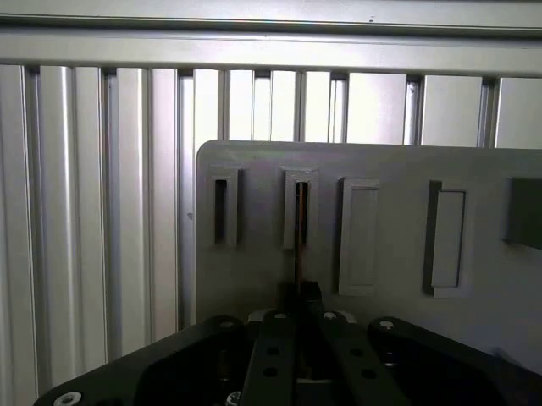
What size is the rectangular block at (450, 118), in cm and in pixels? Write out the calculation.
True size ≈ 3.6 cm
Edge pixels: (449, 145), (453, 76)
Apparent size = √((453 − 449)² + (145 − 76)²) = 69 px
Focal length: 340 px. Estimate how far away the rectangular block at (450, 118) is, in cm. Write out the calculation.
Depth = focal length × true size ÷ apparent size = 340 × 3.6 ÷ 69 = 17.7 cm
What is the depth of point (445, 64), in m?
0.171
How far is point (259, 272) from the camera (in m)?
0.172
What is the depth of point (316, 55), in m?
0.170
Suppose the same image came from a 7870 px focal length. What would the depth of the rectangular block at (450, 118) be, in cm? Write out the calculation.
Depth = focal length × true size ÷ apparent size = 7870 × 3.6 ÷ 69 = 410.6 cm
